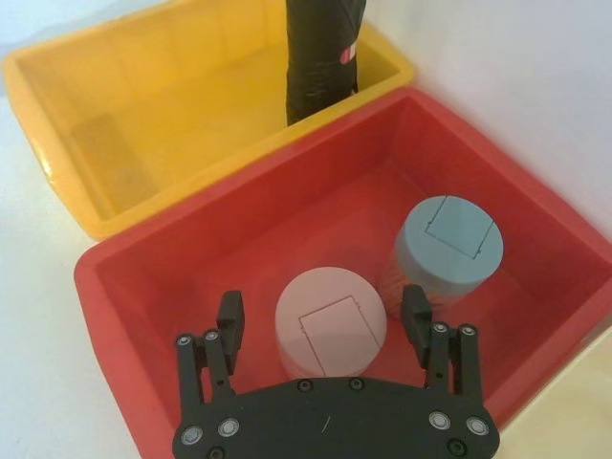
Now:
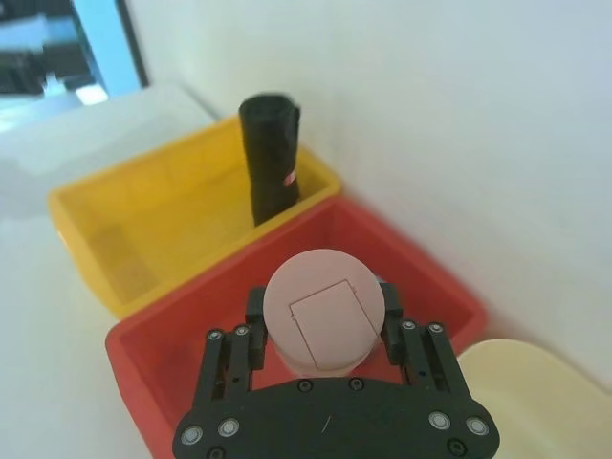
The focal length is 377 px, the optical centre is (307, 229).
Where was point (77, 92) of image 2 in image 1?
out of view
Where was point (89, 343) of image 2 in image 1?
[69, 265]
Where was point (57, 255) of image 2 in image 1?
[30, 148]
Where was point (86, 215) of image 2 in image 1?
[63, 95]
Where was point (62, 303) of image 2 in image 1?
[36, 210]
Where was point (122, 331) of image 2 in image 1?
[99, 258]
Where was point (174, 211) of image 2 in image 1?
[182, 101]
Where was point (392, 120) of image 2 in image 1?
out of view
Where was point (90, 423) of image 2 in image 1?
[69, 366]
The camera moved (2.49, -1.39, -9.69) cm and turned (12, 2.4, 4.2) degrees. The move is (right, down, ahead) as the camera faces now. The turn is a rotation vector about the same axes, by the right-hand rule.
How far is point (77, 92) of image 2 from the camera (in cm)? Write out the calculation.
In image 1: out of view, so can't triangulate
Estimated depth ≈ 192.2 cm
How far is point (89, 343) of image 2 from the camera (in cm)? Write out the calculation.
In image 1: (69, 265)
Lens distortion: small
Without the rotation = (69, 265) rotated by (-12, -2.4, -4.2) degrees = (40, 370)
Disparity in x = 40 − 89 = -49 px
Pixels from centre = 40 − 307 = -267 px
Depth = (focal length × move right − pixels from centre × move ahead) ÷ disparity = (377 × 2.49 − (-267) × (-9.69)) ÷ (-49) = (938.73 − 2587.23) ÷ (-49) = -1648.5 ÷ (-49) = 33.6 cm
